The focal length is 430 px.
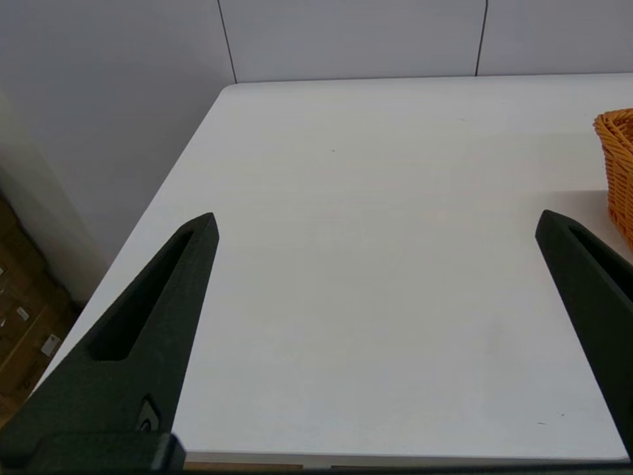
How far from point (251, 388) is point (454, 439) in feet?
0.470

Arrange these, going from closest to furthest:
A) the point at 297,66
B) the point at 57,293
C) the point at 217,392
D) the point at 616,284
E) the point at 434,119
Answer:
1. the point at 616,284
2. the point at 217,392
3. the point at 434,119
4. the point at 297,66
5. the point at 57,293

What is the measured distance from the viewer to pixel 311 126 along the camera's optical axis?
592mm

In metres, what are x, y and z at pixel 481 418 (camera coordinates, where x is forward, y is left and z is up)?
(0.273, -0.110, -0.121)

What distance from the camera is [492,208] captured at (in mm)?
435

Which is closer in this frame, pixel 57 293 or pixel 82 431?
pixel 82 431

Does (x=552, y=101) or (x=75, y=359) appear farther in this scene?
(x=552, y=101)

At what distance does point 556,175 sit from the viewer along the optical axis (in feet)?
1.547

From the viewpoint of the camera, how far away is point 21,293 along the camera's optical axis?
3.548ft

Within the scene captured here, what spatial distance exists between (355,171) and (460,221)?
5.63 inches

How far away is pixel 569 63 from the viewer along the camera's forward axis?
2.169ft

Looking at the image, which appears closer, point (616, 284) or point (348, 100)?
point (616, 284)

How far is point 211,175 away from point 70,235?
734 mm

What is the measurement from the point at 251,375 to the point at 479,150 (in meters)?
0.388

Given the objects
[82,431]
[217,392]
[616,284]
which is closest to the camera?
[82,431]

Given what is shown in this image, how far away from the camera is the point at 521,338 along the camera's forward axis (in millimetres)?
315

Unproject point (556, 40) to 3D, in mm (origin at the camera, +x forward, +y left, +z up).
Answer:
(639, -378, 311)

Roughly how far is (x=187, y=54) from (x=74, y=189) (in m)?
0.406

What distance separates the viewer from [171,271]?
99mm

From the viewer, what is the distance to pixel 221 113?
64.1cm

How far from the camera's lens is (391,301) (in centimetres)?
35.5

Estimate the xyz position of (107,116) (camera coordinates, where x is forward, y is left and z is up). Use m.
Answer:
(0.787, 0.369, 0.214)

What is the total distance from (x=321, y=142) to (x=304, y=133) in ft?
0.116
